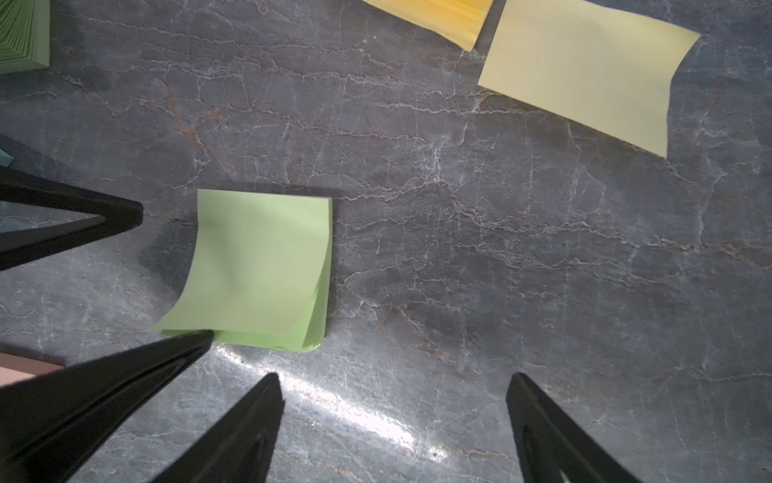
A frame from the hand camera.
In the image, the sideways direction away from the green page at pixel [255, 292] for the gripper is right.
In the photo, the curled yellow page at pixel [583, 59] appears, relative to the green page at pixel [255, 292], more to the right.
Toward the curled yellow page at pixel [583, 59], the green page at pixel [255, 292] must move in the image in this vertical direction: up.
